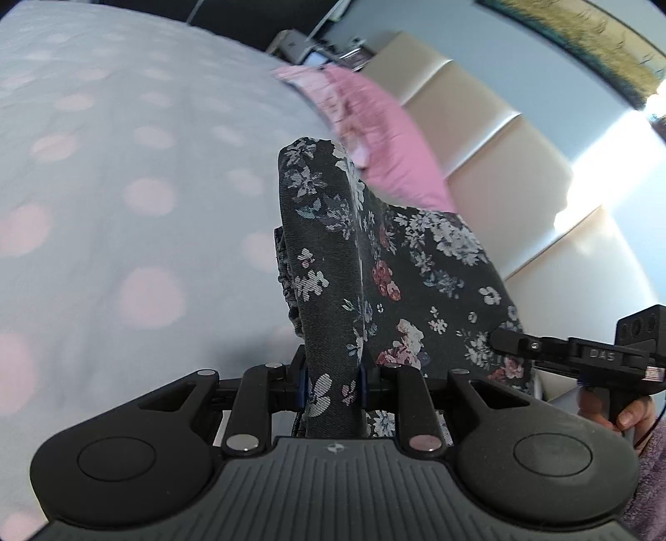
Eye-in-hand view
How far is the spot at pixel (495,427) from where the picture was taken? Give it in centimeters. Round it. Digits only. 6
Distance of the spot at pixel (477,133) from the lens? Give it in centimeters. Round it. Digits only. 100
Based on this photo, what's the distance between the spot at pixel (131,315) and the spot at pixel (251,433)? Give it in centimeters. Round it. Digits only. 25
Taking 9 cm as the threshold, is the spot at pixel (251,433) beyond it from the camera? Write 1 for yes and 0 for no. 0
